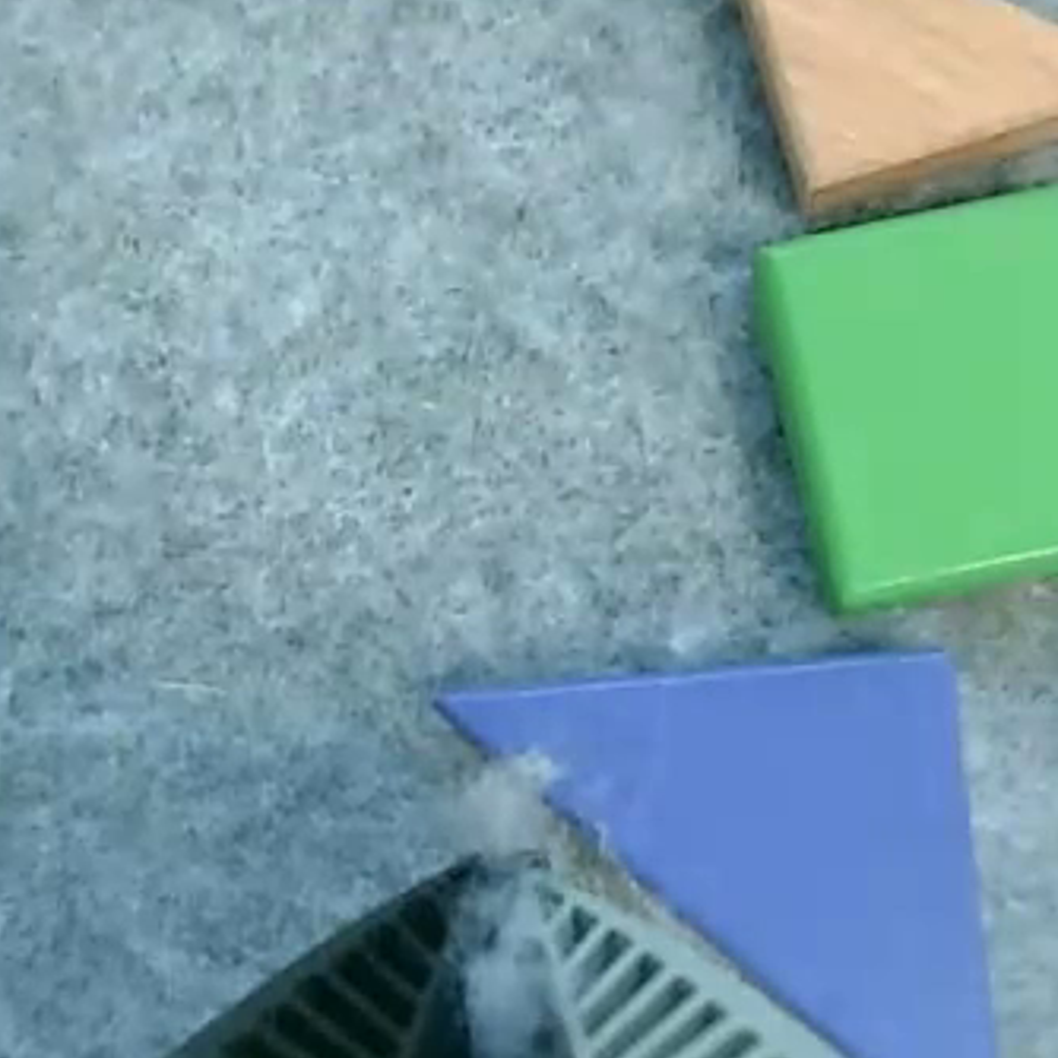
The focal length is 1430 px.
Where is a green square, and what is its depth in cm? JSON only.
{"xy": [983, 394], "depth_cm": 13.0}
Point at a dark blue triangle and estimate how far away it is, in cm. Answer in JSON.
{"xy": [787, 799], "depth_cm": 12.7}
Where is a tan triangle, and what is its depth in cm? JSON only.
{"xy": [904, 77], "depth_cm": 13.4}
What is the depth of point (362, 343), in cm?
14.5
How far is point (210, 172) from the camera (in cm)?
14.9
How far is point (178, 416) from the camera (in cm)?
14.6
